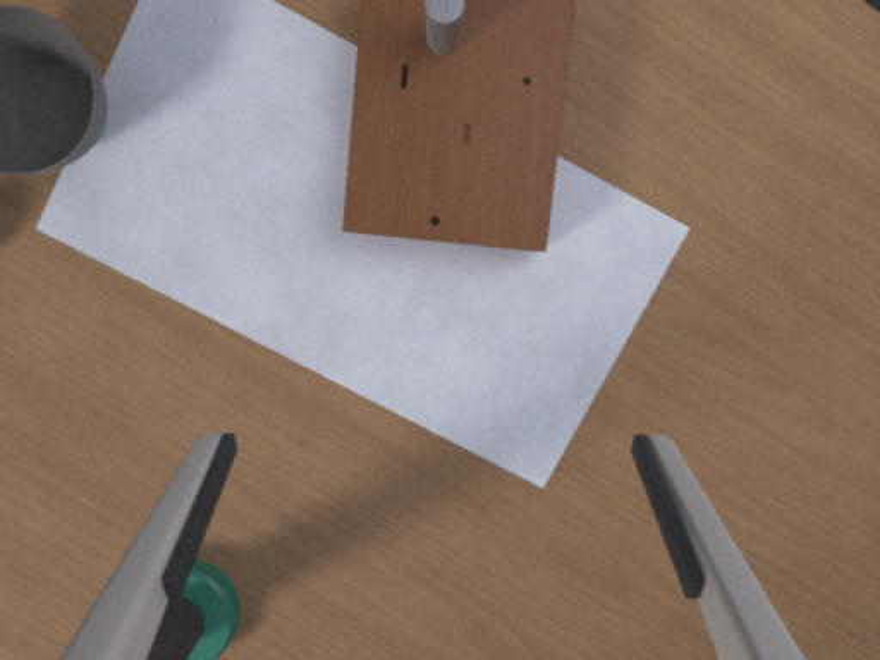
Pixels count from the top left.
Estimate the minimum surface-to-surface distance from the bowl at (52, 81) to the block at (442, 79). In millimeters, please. About 171 mm
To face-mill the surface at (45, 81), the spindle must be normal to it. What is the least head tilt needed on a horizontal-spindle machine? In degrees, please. About 90 degrees
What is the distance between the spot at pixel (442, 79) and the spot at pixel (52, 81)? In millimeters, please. About 297 mm
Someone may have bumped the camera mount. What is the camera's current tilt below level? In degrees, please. About 83 degrees
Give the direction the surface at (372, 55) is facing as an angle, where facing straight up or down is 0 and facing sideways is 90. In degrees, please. About 0 degrees
